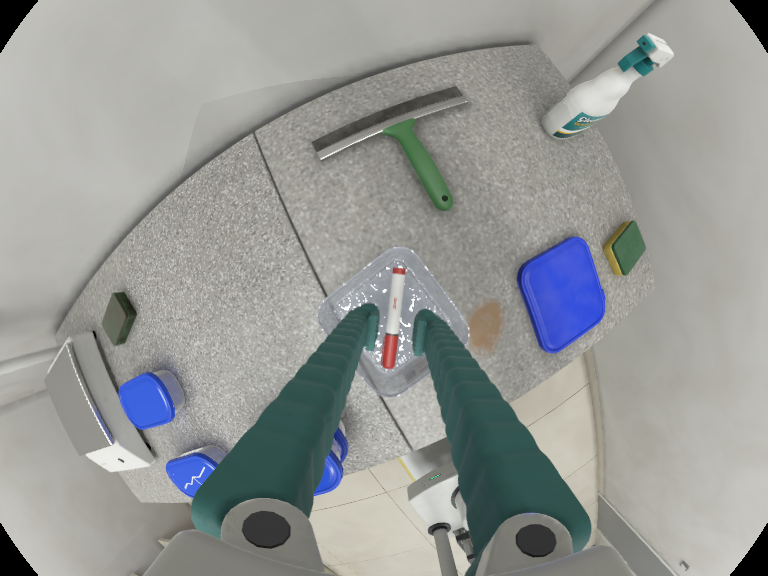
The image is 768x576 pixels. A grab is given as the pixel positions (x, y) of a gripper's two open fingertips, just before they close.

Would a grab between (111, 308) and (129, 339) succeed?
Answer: Yes

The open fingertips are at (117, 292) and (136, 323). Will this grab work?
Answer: Yes

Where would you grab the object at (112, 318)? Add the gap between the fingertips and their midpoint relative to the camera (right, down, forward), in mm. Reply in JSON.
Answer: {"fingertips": [[119, 287], [139, 318]], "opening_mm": 88, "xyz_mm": [-490, 28, 356]}

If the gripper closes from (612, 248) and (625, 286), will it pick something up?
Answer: No

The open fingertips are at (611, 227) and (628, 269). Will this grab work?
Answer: Yes

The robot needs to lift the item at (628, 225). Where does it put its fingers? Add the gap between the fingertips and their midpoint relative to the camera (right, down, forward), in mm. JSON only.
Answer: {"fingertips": [[603, 240], [616, 280]], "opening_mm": 79, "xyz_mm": [400, -48, 360]}

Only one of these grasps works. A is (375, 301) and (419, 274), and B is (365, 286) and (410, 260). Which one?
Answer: A

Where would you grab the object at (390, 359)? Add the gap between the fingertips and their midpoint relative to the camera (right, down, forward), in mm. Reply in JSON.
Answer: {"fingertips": [[379, 316], [407, 319]], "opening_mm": 38, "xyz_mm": [12, 40, 364]}

